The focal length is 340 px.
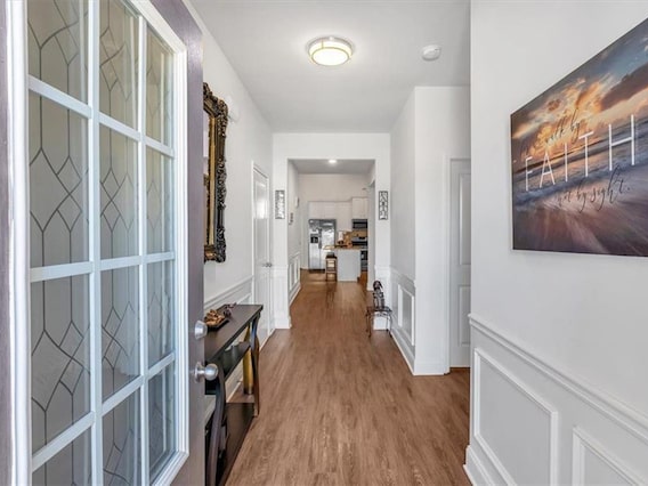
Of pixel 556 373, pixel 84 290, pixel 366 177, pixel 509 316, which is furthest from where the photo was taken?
pixel 366 177

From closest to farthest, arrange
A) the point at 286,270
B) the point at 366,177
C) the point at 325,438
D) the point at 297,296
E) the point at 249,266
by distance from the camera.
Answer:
the point at 325,438, the point at 249,266, the point at 286,270, the point at 297,296, the point at 366,177

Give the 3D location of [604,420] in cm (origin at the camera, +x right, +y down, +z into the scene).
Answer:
(81, 51, 94)

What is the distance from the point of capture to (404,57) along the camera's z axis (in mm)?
2612

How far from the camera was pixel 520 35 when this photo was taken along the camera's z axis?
1.35 meters

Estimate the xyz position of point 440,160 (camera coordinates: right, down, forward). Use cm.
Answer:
(112, -79, 318)

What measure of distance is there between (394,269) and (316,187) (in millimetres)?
6542

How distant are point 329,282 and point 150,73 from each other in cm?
794

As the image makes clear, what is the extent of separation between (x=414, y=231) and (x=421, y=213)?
175 millimetres

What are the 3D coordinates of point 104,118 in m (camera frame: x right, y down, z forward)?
(-0.47, -0.27, 0.74)

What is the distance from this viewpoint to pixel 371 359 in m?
3.49

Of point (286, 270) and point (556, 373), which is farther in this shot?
point (286, 270)

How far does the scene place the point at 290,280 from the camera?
5.77 meters

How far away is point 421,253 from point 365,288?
4.68 m

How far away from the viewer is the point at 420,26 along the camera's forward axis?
2217 millimetres

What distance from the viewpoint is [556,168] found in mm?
1106

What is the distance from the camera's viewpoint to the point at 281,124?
4320 millimetres

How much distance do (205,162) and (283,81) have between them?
1.32m

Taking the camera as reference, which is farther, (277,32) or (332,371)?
(332,371)

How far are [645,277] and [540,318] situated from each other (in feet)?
1.49

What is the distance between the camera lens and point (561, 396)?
3.66 ft

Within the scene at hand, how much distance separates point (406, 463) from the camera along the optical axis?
193cm

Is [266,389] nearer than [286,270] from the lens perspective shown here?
Yes
